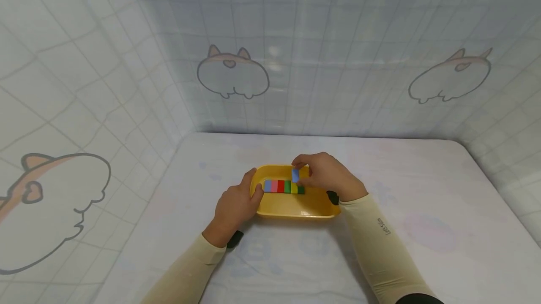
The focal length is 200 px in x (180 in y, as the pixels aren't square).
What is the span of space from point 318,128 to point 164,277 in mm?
605

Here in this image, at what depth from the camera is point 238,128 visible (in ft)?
2.389

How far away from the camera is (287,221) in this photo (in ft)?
1.695

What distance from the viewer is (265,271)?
0.437m

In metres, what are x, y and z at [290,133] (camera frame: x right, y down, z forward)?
(0.047, -0.078, 0.731)

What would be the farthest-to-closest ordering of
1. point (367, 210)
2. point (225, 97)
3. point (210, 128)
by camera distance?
point (210, 128)
point (225, 97)
point (367, 210)

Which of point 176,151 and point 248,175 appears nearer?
point 248,175

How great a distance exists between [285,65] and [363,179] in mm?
430

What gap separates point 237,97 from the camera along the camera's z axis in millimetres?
617

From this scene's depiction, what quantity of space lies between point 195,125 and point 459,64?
830 millimetres

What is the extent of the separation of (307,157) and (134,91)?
44.2 centimetres

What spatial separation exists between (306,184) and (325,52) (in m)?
0.363

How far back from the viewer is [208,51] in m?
0.499

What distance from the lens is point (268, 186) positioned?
0.576 meters

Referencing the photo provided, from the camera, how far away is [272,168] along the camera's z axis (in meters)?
0.594

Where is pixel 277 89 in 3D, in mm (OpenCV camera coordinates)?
(-2, -207, 584)

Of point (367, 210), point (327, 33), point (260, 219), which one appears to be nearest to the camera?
point (367, 210)

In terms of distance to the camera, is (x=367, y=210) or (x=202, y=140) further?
(x=202, y=140)

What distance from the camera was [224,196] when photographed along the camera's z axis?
47.9cm

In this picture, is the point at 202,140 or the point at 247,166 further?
the point at 202,140

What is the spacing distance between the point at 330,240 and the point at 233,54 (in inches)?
22.53

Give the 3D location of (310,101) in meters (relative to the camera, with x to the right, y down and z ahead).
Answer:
(0.101, -0.173, 0.610)

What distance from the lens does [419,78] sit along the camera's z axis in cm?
53.9
